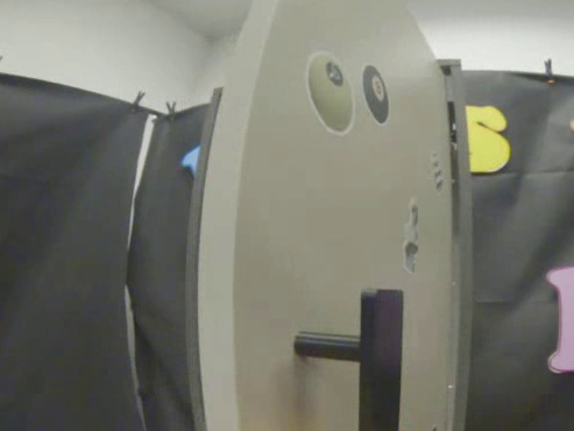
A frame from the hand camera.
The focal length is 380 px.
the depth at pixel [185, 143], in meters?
Somewhere near 1.32 m.
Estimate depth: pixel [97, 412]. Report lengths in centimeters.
99 cm or so.
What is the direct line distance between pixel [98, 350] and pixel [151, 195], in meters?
0.63 m
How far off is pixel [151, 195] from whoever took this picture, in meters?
Approximately 1.30 m.
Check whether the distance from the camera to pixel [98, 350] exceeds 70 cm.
yes
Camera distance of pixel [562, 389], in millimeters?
Its depth is about 638 mm.
